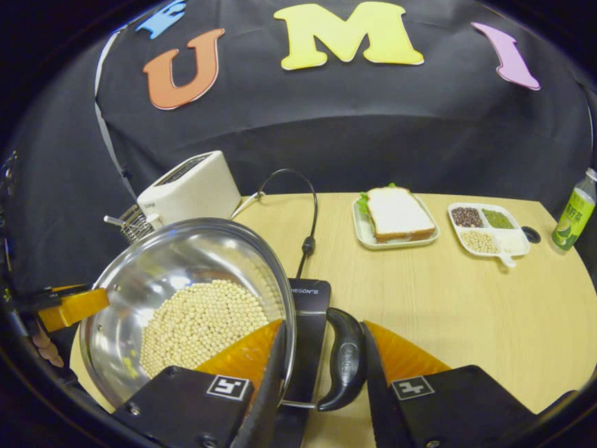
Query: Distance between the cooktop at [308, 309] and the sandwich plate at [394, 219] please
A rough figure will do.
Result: Approximately 0.23 meters
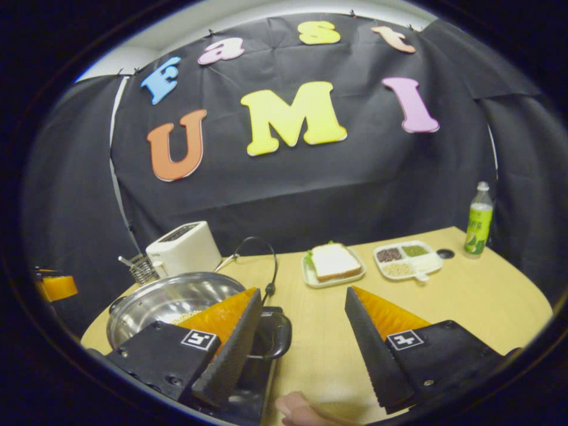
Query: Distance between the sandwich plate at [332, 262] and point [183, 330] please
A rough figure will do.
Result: Approximately 0.41 meters
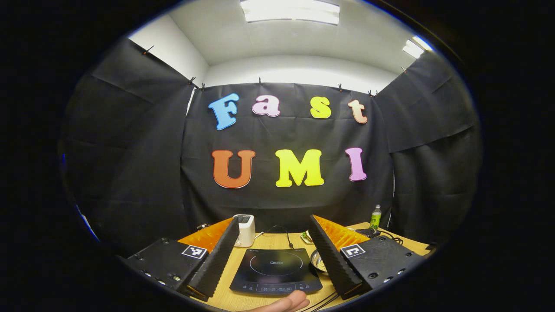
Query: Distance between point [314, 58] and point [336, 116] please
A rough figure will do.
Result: Approximately 1.70 meters
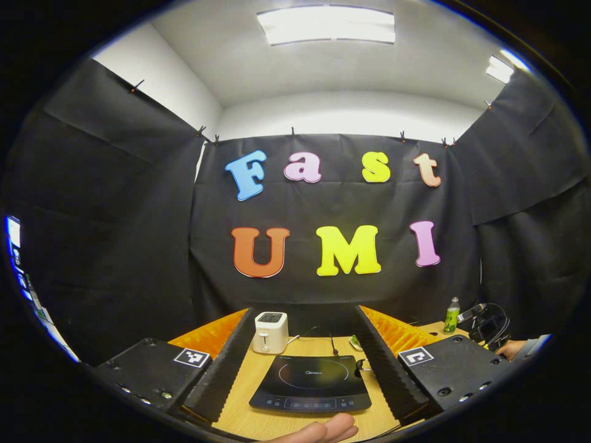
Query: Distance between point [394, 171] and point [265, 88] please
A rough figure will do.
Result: Approximately 2.25 meters
